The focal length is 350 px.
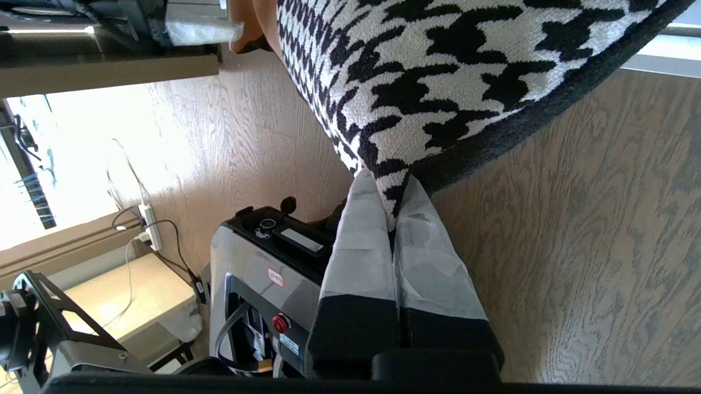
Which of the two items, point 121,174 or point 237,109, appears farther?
point 121,174

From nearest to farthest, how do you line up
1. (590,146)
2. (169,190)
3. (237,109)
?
(590,146) → (237,109) → (169,190)

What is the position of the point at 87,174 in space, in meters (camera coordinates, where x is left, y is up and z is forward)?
(1.438, 0.125, 1.917)

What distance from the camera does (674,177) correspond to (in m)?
0.378

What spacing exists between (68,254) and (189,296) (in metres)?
0.497

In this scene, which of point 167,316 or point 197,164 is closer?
point 197,164

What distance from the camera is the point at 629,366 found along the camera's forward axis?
47.6 cm

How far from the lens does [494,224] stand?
20.86 inches

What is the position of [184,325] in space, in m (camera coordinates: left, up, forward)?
(0.721, -0.558, 1.528)

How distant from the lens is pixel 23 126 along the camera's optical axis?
2.529m

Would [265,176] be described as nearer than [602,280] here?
No

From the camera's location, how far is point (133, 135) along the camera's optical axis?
132.7cm

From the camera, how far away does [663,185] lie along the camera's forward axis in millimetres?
386

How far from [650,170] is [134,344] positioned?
65.55 inches

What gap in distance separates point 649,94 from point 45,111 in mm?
2725

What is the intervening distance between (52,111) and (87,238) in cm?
98.8

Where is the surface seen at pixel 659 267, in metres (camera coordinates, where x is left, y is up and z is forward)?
(-0.368, -0.084, 0.415)

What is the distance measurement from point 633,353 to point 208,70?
943mm

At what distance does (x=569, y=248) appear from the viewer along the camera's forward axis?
47.3cm

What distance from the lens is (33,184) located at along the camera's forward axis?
9.130ft

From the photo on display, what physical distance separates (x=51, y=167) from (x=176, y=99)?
2062mm

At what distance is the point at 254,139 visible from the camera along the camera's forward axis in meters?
0.842

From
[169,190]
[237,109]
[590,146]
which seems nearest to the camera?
[590,146]
